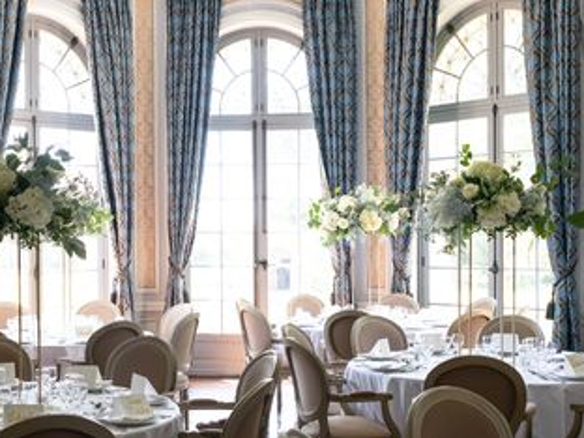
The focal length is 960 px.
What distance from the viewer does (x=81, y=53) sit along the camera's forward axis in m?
10.0

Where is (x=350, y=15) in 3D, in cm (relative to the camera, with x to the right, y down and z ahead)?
(59, -208, 1013)

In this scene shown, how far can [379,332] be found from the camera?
7.17m

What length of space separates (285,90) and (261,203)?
4.11 ft

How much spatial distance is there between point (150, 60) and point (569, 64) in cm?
412

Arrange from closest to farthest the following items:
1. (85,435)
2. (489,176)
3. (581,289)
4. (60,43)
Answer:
(85,435) → (489,176) → (581,289) → (60,43)

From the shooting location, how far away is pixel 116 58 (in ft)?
31.8

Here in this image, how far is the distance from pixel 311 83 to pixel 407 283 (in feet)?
7.46

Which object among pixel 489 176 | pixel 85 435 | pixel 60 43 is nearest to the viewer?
pixel 85 435

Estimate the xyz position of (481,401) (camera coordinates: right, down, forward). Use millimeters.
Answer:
(697, 678, 3655)

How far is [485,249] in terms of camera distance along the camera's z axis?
9.43 metres

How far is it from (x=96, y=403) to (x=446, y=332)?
3.74 meters

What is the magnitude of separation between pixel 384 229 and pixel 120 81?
3.06 metres

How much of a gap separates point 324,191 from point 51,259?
294 cm

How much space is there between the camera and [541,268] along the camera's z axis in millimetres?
9267

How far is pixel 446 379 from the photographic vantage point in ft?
15.2

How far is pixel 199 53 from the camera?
10.1 meters

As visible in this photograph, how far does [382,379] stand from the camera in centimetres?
551

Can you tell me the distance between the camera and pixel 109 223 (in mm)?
9607

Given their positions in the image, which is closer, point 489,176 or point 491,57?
point 489,176

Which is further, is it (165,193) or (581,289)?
(165,193)

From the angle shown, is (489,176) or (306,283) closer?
(489,176)

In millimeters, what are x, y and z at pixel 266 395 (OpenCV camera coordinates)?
(-105, 730, 3963)
